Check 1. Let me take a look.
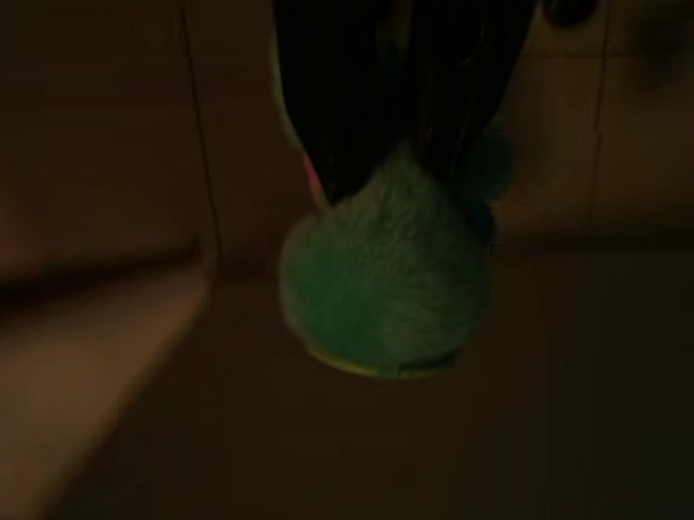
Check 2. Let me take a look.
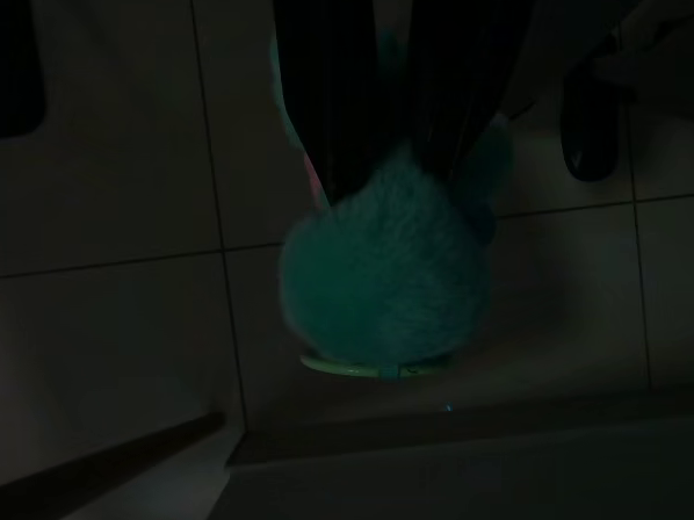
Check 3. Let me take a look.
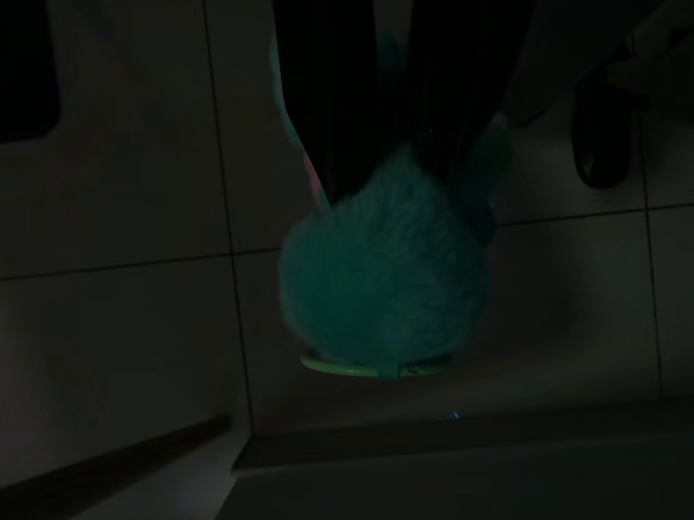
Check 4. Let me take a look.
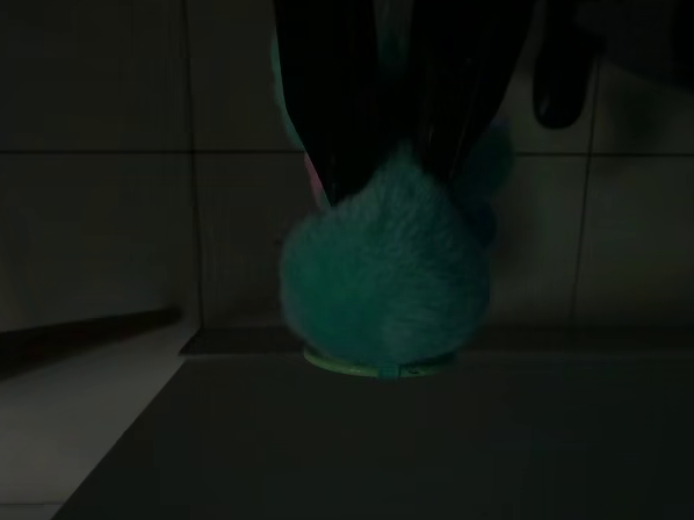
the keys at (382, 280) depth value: 7.8 cm.
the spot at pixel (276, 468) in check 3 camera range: 60.1 cm.
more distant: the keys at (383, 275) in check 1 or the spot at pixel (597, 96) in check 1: The spot at pixel (597, 96) in check 1.
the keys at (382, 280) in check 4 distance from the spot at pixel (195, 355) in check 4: 64.4 cm.
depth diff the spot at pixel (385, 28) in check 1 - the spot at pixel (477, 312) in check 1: -2.7 cm.
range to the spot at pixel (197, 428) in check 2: 62.3 cm.
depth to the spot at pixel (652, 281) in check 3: 65.6 cm.
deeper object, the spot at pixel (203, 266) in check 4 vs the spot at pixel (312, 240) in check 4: The spot at pixel (203, 266) in check 4.
